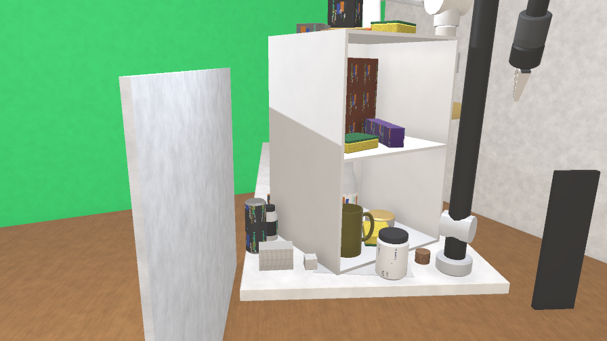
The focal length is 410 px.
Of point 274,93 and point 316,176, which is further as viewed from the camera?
point 274,93

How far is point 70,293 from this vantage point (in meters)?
2.366

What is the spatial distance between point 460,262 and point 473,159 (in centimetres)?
23.5

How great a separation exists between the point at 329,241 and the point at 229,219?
4.852 ft

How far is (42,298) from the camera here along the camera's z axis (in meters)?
2.309

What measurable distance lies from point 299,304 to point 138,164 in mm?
1703

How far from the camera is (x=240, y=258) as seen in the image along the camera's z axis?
2.815 m

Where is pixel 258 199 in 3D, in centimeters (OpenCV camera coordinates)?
(-11.3, 7.4, 103.0)

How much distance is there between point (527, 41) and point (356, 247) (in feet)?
2.224

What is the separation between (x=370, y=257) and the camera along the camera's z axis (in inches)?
39.58

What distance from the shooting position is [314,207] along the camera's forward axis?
0.975 metres

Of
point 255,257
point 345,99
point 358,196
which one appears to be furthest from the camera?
point 358,196

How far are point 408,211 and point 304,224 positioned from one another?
0.344 m

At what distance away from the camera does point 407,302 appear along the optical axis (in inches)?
91.09

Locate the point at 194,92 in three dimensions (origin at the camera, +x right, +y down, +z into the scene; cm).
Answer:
(-35.2, -25.2, 132.5)

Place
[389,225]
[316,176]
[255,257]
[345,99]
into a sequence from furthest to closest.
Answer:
[389,225] → [255,257] → [316,176] → [345,99]

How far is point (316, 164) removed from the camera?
0.944 meters

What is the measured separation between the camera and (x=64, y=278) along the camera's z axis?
2527 millimetres

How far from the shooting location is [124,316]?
2.157 meters

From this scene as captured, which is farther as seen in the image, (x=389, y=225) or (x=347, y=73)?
(x=389, y=225)

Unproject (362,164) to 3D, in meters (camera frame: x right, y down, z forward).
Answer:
(0.191, -0.019, 1.330)

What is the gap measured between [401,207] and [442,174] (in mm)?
185
